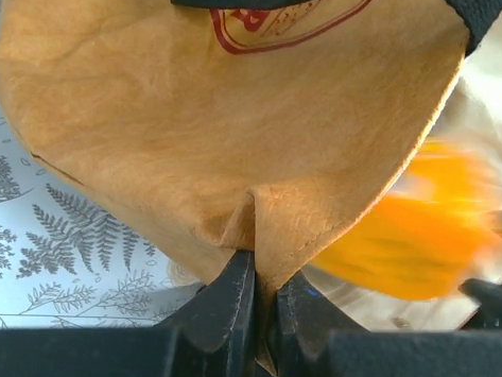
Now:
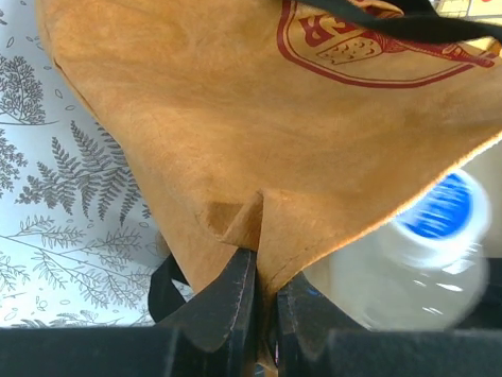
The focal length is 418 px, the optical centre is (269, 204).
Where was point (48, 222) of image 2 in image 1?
[55, 288]
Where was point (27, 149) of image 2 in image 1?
[11, 223]
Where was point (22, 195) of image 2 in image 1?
[22, 269]
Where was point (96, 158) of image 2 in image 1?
[82, 213]
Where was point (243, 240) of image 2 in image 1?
moved
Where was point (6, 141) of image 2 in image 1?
out of view
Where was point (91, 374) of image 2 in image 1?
on the gripper
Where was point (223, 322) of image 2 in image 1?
on the gripper
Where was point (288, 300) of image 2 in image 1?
on the gripper
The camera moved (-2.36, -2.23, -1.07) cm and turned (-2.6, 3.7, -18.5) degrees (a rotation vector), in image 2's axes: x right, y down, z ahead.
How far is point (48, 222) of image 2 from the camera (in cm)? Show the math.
In image 1: (55, 288)
Lens distortion: small
Corrected for the turn = (55, 288) rotated by (2.6, -3.7, 18.5) degrees = (8, 193)
Shift in x = 8 − 48 = -40 px
Pixels from centre = 8 − 269 = -261 px
Depth = (focal length × move right − pixels from centre × move ahead) / shift = (418 × (-2.36) − (-261) × (-1.07)) / (-40) = (-986.48 − 279.27) / (-40) = -1265.75 / (-40) = 31.6 cm
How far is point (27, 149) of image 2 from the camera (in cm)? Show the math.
In image 1: (11, 223)
Lens distortion: small
Corrected for the turn = (11, 223) rotated by (2.6, -3.7, 18.5) degrees = (-18, 114)
Shift in x = -18 − 27 = -45 px
Pixels from centre = -18 − 269 = -287 px
Depth = (focal length × move right − pixels from centre × move ahead) / shift = (418 × (-2.36) − (-287) × (-1.07)) / (-45) = (-986.48 − 307.09) / (-45) = -1293.57 / (-45) = 28.7 cm
